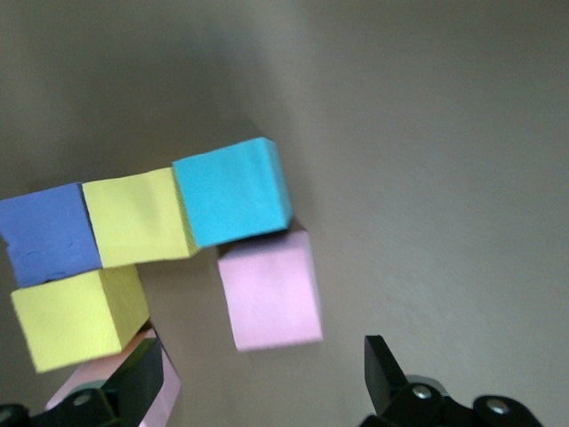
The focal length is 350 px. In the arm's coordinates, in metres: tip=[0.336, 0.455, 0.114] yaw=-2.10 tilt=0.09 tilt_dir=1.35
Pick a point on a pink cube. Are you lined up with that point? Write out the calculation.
Pink cube: pixel (271, 288)
Spot straight below the gripper: (277, 293)
Error right in the picture ≈ -0.003 m
Error up in the picture ≈ 0.004 m
Picture right, in the arm's axes = (cos(yaw), sin(yaw)) = (cos(-2.10), sin(-2.10)) = (-0.505, -0.863)
Picture up, in the arm's axes = (-sin(yaw), cos(yaw)) = (0.863, -0.505)
Move = error right · picture right + error up · picture up = -0.003 · (-0.505, -0.863) + 0.004 · (0.863, -0.505) = (0.005, 0.001) m
New position = tip + move = (0.336, 0.455) + (0.005, 0.001) = (0.341, 0.456) m
Length of the move = √(0.005² + 0.001²) = 0.005 m
Lined up (within 0.02 m)? 0.005 < 0.02, so yes
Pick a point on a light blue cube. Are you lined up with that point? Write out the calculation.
Light blue cube: pixel (233, 190)
Spot straight below the gripper: (277, 293)
Error right in the picture ≈ -0.025 m
Error up in the picture ≈ 0.067 m
Picture right, in the arm's axes = (cos(yaw), sin(yaw)) = (cos(-2.10), sin(-2.10)) = (-0.505, -0.863)
Picture up, in the arm's axes = (-sin(yaw), cos(yaw)) = (0.863, -0.505)
Move = error right · picture right + error up · picture up = -0.025 · (-0.505, -0.863) + 0.067 · (0.863, -0.505) = (0.070, -0.012) m
New position = tip + move = (0.336, 0.455) + (0.070, -0.012) = (0.406, 0.443) m
Length of the move = √(0.070² + (-0.012)²) = 0.071 m
Lined up (within 0.02 m)? 0.071 ≥ 0.02, so no
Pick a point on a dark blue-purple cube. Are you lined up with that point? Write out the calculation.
Dark blue-purple cube: pixel (49, 233)
Spot straight below the gripper: (277, 293)
Error right in the picture ≈ -0.149 m
Error up in the picture ≈ 0.041 m
Picture right, in the arm's axes = (cos(yaw), sin(yaw)) = (cos(-2.10), sin(-2.10)) = (-0.505, -0.863)
Picture up, in the arm's axes = (-sin(yaw), cos(yaw)) = (0.863, -0.505)
Move = error right · picture right + error up · picture up = -0.149 · (-0.505, -0.863) + 0.041 · (0.863, -0.505) = (0.111, 0.108) m
New position = tip + move = (0.336, 0.455) + (0.111, 0.108) = (0.447, 0.563) m
Length of the move = √(0.111² + 0.108²) = 0.155 m
Lined up (within 0.02 m)? 0.155 ≥ 0.02, so no
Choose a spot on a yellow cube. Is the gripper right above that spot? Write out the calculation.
Yellow cube: pixel (140, 216)
Spot straight below the gripper: (277, 293)
Error right in the picture ≈ -0.087 m
Error up in the picture ≈ 0.051 m
Picture right, in the arm's axes = (cos(yaw), sin(yaw)) = (cos(-2.10), sin(-2.10)) = (-0.505, -0.863)
Picture up, in the arm's axes = (-sin(yaw), cos(yaw)) = (0.863, -0.505)
Move = error right · picture right + error up · picture up = -0.087 · (-0.505, -0.863) + 0.051 · (0.863, -0.505) = (0.088, 0.049) m
New position = tip + move = (0.336, 0.455) + (0.088, 0.049) = (0.424, 0.504) m
Length of the move = √(0.088² + 0.049²) = 0.101 m
Lined up (within 0.02 m)? 0.101 ≥ 0.02, so no
